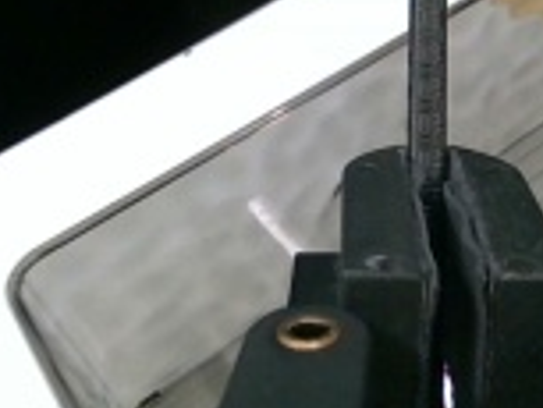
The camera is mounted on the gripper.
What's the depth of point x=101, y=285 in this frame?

About 214 millimeters

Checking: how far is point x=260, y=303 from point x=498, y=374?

About 185 millimeters

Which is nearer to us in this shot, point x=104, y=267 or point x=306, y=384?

Point x=306, y=384

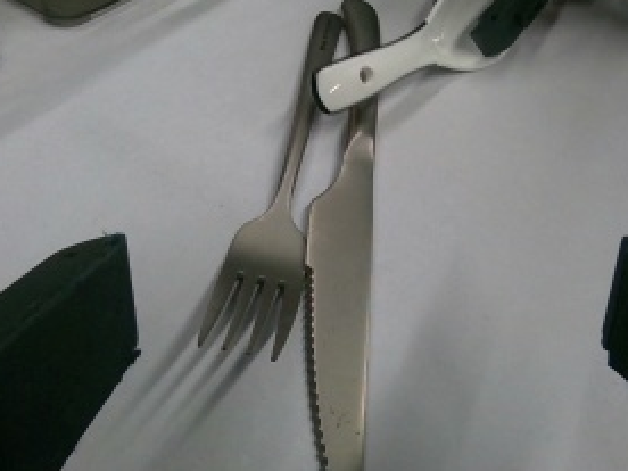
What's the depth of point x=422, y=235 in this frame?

About 167 millimeters

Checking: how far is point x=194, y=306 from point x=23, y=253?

About 50 millimeters

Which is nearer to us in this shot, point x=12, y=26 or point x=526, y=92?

Point x=12, y=26

